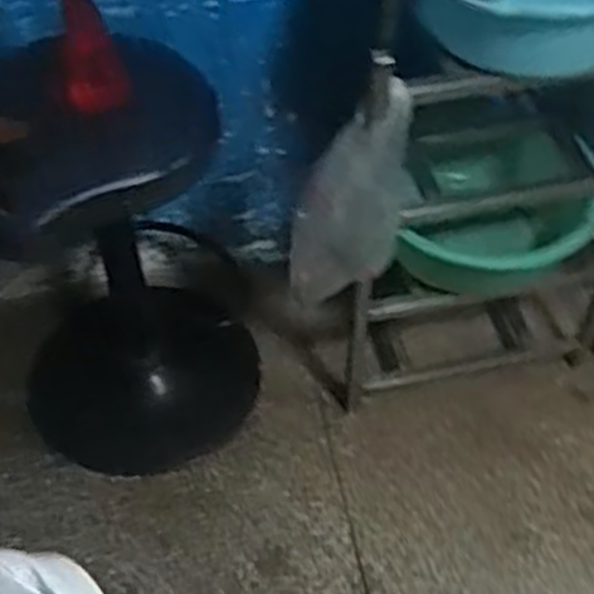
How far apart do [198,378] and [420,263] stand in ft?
1.52

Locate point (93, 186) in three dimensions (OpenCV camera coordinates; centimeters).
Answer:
(-23.5, -12.6, 107.9)

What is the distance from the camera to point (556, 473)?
148.8 centimetres

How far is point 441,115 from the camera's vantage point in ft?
4.19

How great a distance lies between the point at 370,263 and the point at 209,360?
1.411ft

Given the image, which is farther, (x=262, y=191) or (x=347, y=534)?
(x=262, y=191)

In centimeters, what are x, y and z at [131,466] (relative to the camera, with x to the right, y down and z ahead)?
(-27.0, 27.6, 148.7)

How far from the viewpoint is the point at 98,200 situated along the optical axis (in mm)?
1112

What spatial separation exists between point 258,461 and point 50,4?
754 millimetres

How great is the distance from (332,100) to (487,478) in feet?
2.21

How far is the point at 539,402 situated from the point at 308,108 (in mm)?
634

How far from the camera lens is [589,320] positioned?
5.324 ft

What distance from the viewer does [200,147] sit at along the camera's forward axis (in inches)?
43.06

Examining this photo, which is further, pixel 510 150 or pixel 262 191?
pixel 262 191

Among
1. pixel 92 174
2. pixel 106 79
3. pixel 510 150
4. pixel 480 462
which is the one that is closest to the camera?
pixel 92 174

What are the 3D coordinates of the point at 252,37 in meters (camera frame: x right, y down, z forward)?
(-0.068, -0.396, 1.438)

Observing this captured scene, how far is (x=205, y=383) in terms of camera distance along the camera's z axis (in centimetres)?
154.6

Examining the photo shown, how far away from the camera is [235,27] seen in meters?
1.42

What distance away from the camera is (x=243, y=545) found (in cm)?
141.1

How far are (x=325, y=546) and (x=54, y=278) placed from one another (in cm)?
69.0

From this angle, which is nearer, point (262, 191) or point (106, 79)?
point (106, 79)

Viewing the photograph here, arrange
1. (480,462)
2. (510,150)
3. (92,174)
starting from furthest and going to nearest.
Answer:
(480,462)
(510,150)
(92,174)

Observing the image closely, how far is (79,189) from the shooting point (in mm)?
1075
